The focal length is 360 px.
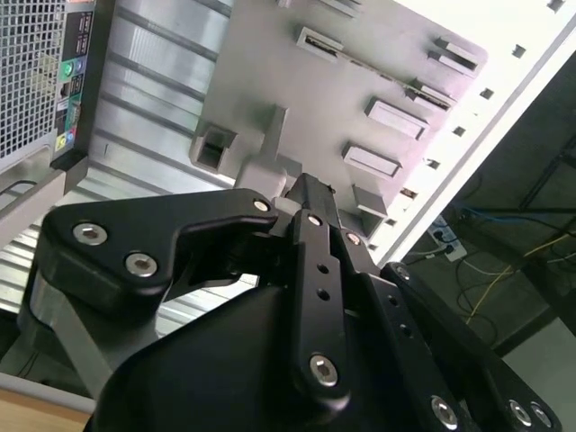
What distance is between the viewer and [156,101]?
1.131 feet

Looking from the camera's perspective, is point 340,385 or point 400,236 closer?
point 340,385

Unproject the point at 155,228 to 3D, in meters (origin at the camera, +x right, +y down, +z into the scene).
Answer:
(-0.031, 0.004, 0.084)

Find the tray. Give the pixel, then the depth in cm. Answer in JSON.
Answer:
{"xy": [271, 81], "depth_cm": 32.4}

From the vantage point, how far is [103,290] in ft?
0.223

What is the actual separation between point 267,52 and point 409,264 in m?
1.319

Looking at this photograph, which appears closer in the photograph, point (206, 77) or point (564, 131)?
point (206, 77)

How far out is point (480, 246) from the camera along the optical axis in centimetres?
137.2

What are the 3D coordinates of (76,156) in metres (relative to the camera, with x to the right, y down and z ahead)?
(-0.207, -0.056, 0.348)

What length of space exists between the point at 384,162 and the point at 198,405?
32.5 centimetres

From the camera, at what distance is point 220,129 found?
35.0cm

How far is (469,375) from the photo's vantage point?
9.3 cm

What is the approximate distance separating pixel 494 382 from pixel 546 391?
1919 mm

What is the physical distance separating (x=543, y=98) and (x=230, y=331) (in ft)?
4.482

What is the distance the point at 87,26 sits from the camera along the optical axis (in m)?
0.291

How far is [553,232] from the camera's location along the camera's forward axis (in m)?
1.320

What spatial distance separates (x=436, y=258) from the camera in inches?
56.89

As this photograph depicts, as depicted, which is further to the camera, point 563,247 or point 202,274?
point 563,247
